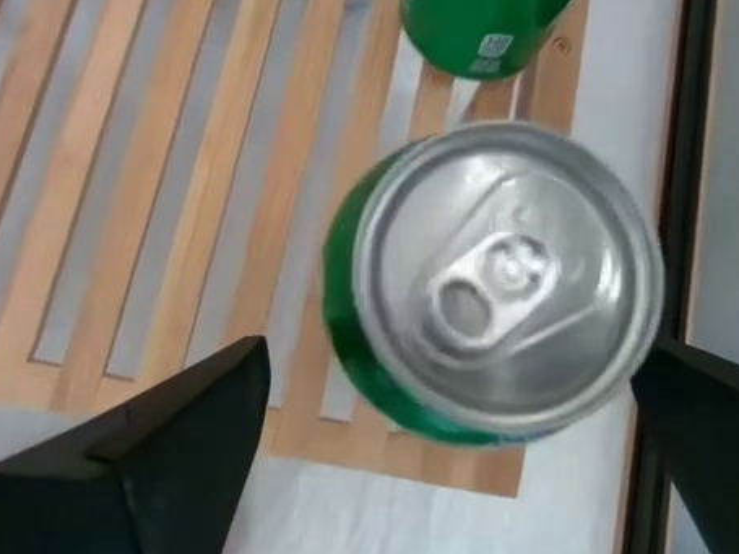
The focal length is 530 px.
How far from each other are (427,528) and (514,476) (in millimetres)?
176

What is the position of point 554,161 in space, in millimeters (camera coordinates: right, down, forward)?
(31, -19, 87)

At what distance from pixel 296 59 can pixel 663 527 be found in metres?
0.380

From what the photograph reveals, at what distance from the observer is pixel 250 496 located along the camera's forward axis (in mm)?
348

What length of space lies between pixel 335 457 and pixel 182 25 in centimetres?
18.6

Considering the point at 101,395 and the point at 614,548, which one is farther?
the point at 614,548

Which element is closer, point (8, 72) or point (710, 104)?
point (8, 72)

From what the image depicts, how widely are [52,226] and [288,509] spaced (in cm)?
23.4

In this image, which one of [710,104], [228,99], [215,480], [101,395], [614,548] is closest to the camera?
[215,480]

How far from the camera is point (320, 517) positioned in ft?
1.145

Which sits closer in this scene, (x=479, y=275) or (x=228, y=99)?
(x=479, y=275)

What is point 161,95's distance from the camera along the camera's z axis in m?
0.217

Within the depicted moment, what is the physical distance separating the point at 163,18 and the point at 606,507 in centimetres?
40.0

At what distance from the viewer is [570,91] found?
0.235m

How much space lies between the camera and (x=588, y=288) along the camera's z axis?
0.084m

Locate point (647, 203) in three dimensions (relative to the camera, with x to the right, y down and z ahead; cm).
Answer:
(22.4, -5.9, 41.2)

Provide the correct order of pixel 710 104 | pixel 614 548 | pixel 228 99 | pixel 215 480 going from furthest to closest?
pixel 710 104, pixel 614 548, pixel 228 99, pixel 215 480

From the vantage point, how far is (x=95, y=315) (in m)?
0.200

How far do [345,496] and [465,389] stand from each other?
30.1 centimetres

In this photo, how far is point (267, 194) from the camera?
21.3 centimetres

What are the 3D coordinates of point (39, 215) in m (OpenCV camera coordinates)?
(-0.124, -0.023, 0.203)

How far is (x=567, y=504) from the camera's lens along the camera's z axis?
36.3cm

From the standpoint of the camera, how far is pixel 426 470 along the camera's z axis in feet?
0.661
